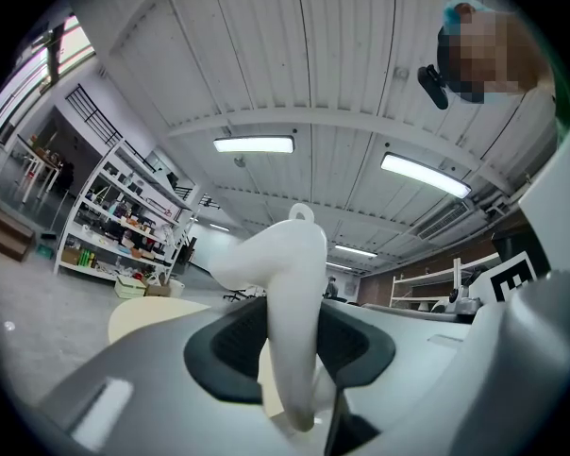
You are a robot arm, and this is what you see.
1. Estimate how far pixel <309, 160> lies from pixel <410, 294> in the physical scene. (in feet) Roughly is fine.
13
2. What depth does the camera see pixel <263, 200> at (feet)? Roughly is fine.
11
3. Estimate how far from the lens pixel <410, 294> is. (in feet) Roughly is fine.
9
